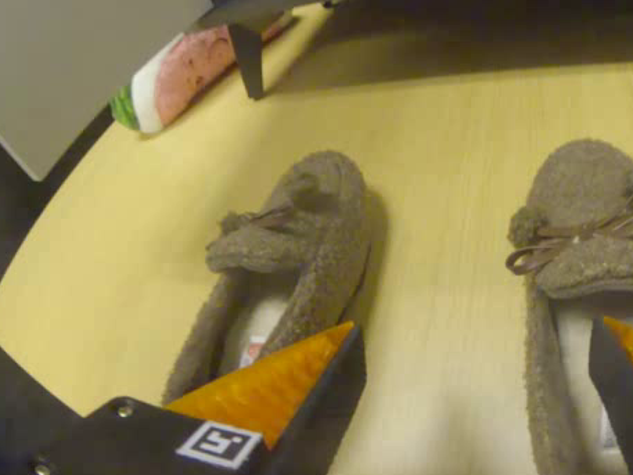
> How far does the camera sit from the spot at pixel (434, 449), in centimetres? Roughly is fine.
20 centimetres
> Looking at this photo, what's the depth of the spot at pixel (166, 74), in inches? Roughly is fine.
18 inches
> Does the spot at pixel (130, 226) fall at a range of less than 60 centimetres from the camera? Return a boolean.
true
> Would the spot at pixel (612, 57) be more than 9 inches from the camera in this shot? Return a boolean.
true
